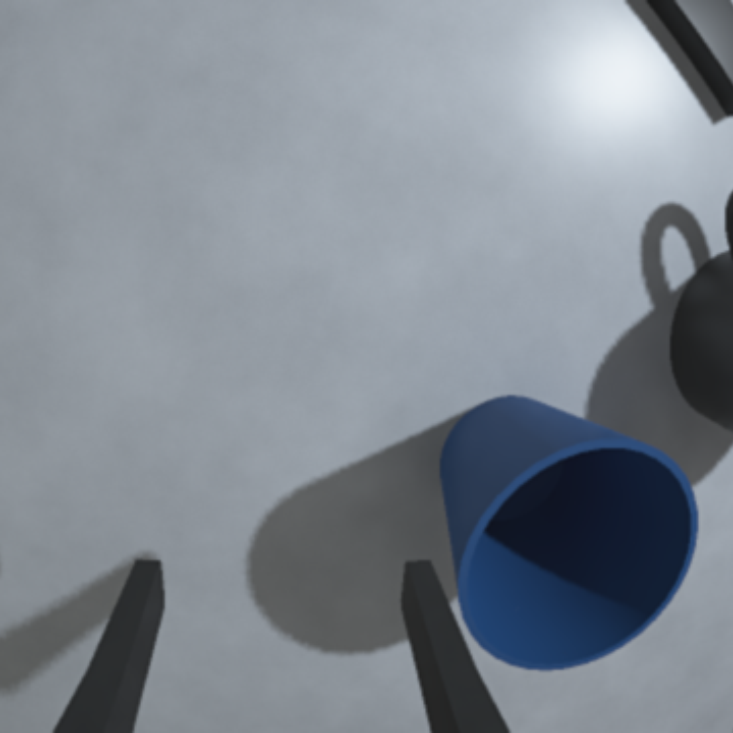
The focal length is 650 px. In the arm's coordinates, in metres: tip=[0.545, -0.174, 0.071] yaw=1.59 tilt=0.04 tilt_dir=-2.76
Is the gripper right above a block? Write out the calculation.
Block: pixel (721, 51)
Where the gripper would land: (287, 435)
Offset right in the picture ≈ 0.191 m
Offset up in the picture ≈ 0.179 m
Picture right, in the arm's axes = (cos(yaw), sin(yaw)) = (cos(1.59), sin(1.59)) = (-0.019, 1.000)
Picture up, in the arm's axes = (-sin(yaw), cos(yaw)) = (-1.000, -0.019)
Move = offset right * picture right + offset up * picture up = 0.191 * (-0.019, 1.000) + 0.179 * (-1.000, -0.019) = (-0.183, 0.188) m
Goal = tip + move = (0.545, -0.174) + (-0.183, 0.188) = (0.362, 0.014) m
Distance to move = sqrt((-0.183)^2 + 0.188^2) = 0.262 m
Lined up (within 0.02 m)? 0.262 >= 0.02, so no
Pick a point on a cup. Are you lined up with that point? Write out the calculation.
Cup: pixel (560, 532)
Where the gripper would land: (287, 435)
Offset right in the picture ≈ 0.120 m
Offset up in the picture ≈ -0.036 m
Picture right, in the arm's axes = (cos(yaw), sin(yaw)) = (cos(1.59), sin(1.59)) = (-0.019, 1.000)
Picture up, in the arm's axes = (-sin(yaw), cos(yaw)) = (-1.000, -0.019)
Move = offset right * picture right + offset up * picture up = 0.120 * (-0.019, 1.000) + (-0.036) * (-1.000, -0.019) = (0.034, 0.121) m
Goal = tip + move = (0.545, -0.174) + (0.034, 0.121) = (0.579, -0.053) m
Distance to move = sqrt(0.034^2 + 0.121^2) = 0.126 m
Lined up (within 0.02 m)? 0.126 >= 0.02, so no
